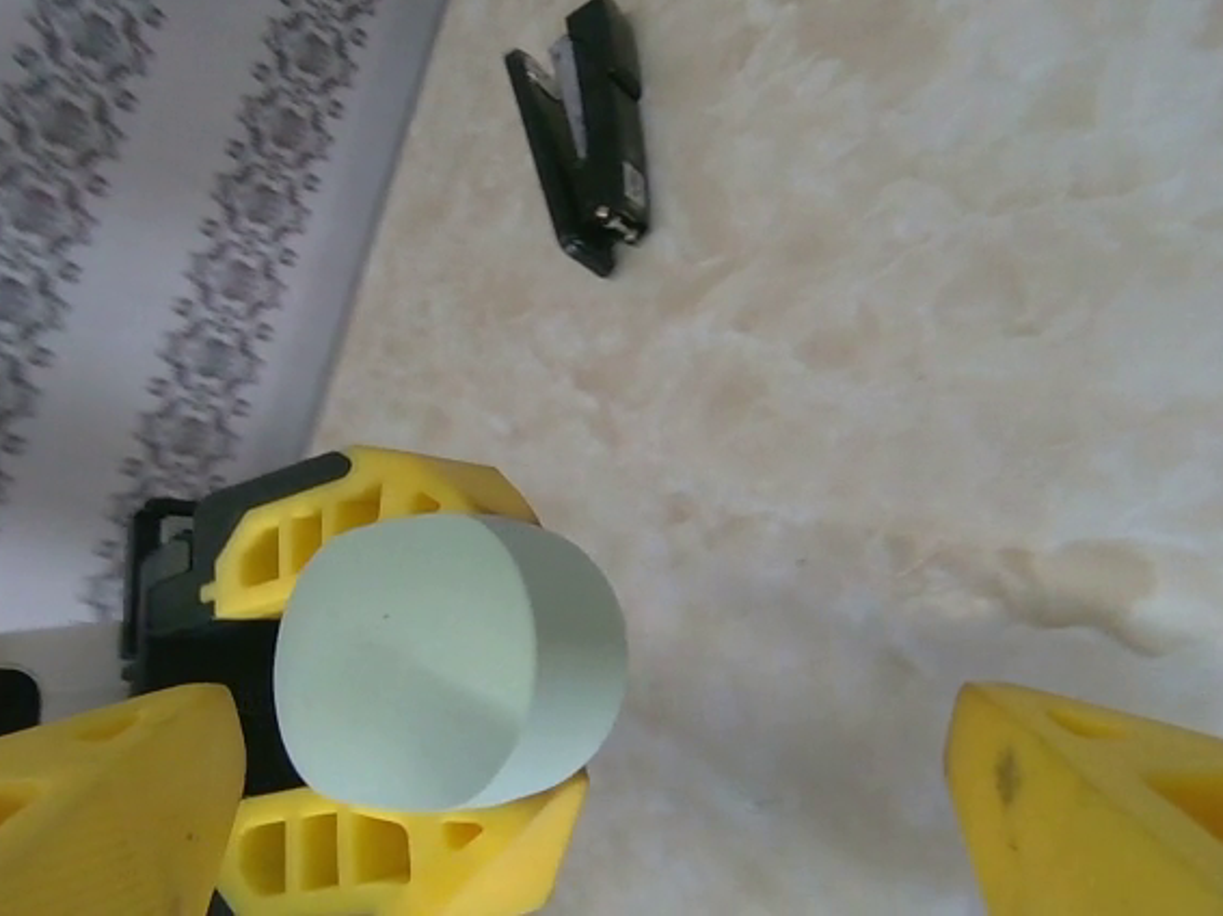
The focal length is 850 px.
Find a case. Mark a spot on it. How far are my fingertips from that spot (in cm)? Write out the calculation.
Where the fingertips would meet: pixel (596, 727), depth ~ 9.3 cm
Case: pixel (450, 662), depth ~ 11.1 cm
Forward = object depth - fingertip depth = 11.1 - 9.3 = 1.8 cm
Right of the fingertips ~ -1.9 cm
Down from the fingertips ~ -0.2 cm
Total distance = sqrt(forward**2 + right**2 + down**2) = sqrt(1.8**2 + (-1.9)**2 + (-0.2)**2) = 2.6 cm
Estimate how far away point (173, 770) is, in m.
0.080
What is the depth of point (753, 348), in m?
0.334
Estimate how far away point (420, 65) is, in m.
0.688
